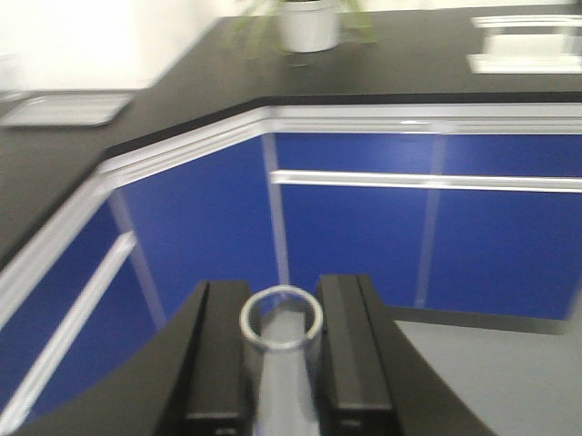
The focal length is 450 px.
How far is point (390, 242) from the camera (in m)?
1.185
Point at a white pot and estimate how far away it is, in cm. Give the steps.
Location: (307, 23)
Edges: (279, 27), (338, 25)
Size in the image = √((338 - 279)² + (27 - 25)²) = 59 px
True size ≈ 15.5 cm
Distance = focal length · true size / size in the image = 450 · 15.5 / 59 = 118.2 cm
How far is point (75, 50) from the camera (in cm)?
102.3
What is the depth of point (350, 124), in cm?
100.8
